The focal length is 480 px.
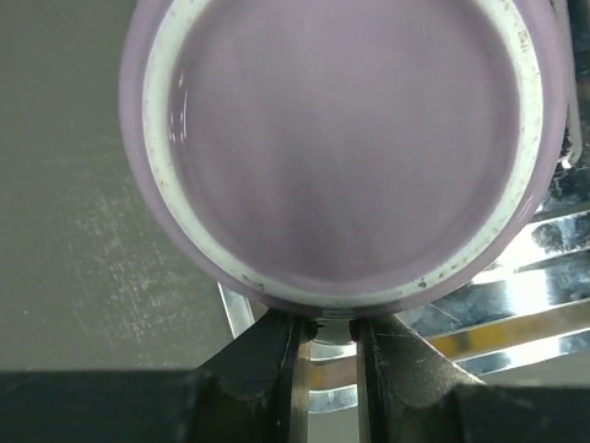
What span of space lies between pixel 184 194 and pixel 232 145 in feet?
0.04

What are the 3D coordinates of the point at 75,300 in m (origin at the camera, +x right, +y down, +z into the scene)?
(-0.101, 0.036, 0.227)

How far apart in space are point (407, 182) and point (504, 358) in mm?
169

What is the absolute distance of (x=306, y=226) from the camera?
3.55 inches

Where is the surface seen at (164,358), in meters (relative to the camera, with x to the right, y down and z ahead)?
(-0.061, 0.065, 0.231)

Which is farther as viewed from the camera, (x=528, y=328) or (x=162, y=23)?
(x=528, y=328)

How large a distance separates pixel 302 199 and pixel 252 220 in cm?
1.0

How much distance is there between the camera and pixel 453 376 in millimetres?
76

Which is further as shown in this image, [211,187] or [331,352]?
[331,352]

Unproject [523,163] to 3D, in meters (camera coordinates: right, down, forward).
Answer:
(0.040, -0.010, 0.082)

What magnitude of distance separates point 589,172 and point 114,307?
226mm

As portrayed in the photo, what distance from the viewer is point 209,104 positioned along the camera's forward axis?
8.5cm

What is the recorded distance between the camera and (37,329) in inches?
9.06

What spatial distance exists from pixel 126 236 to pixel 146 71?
5.85 inches

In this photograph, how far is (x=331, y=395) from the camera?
0.22 meters

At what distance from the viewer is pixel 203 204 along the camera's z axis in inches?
3.58

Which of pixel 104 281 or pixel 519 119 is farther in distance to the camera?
pixel 104 281

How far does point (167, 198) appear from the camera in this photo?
3.58 inches

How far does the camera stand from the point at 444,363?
81 millimetres

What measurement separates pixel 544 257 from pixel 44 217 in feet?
0.75

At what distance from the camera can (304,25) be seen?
7.9 cm
